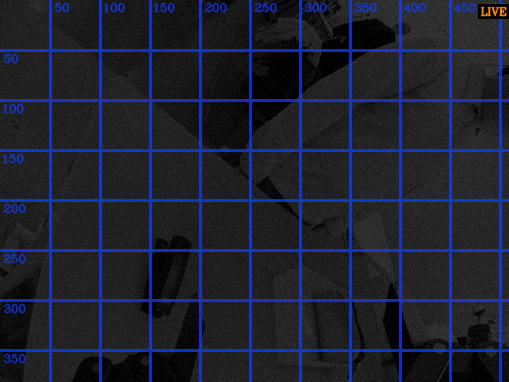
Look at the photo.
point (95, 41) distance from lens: 1.7 m
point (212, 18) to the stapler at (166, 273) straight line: 3.5 m
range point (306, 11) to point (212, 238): 4.1 m
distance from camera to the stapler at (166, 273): 0.5 m
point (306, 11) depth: 3.9 m
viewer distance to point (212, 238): 0.6 m
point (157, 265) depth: 0.5 m
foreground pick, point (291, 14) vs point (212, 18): point (212, 18)
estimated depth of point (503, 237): 3.1 m
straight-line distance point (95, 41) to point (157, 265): 1.8 m
